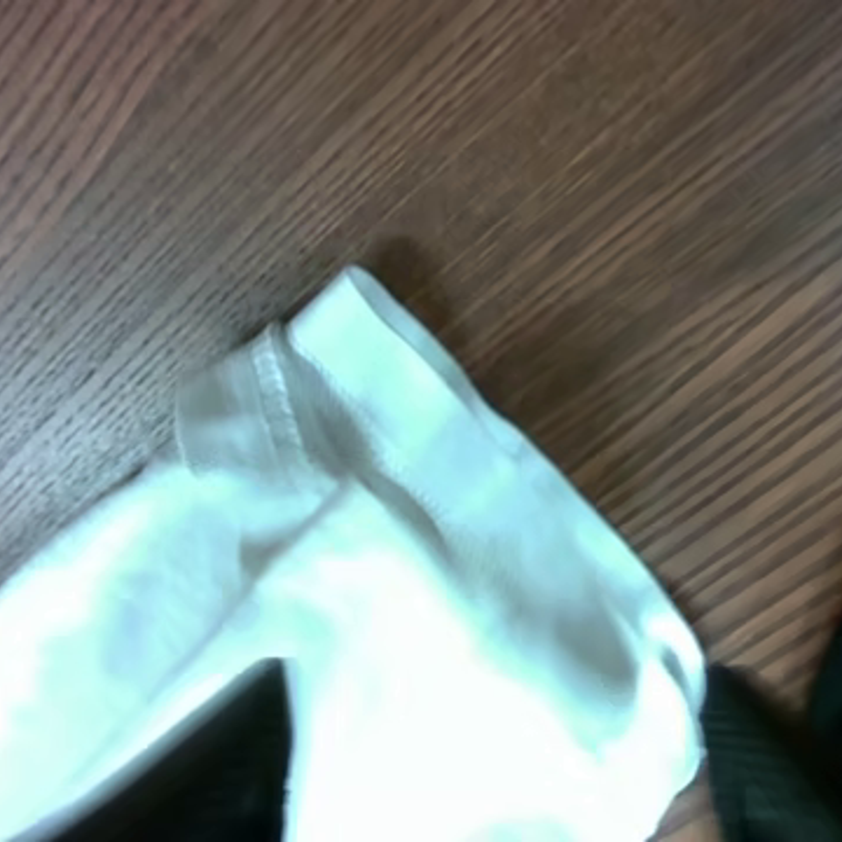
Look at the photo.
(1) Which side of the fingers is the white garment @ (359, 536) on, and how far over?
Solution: 0.033 meters left
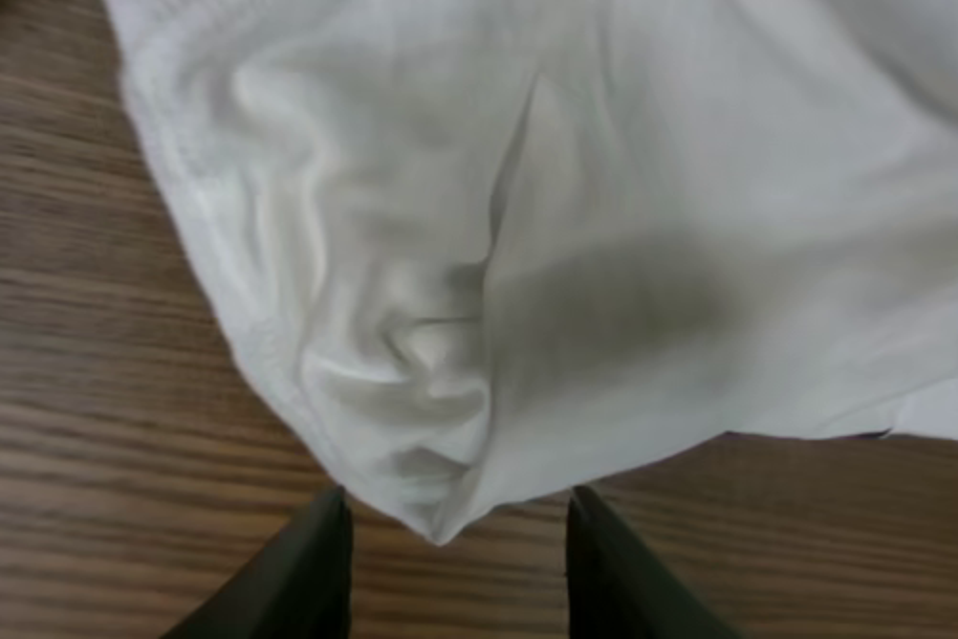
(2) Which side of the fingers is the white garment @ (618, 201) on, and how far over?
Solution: 0.038 meters right
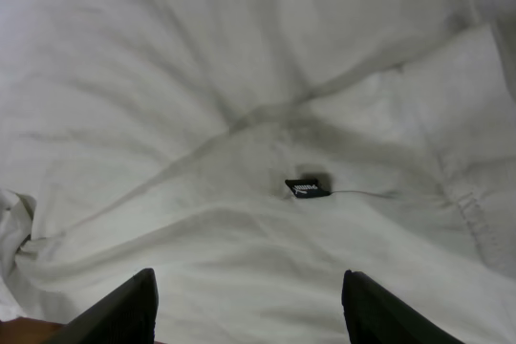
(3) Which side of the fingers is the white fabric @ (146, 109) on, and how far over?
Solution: 0.069 meters left
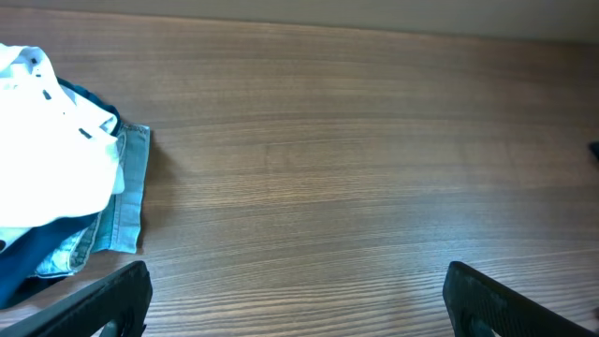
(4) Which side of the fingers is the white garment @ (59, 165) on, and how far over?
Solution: 0.243 meters left
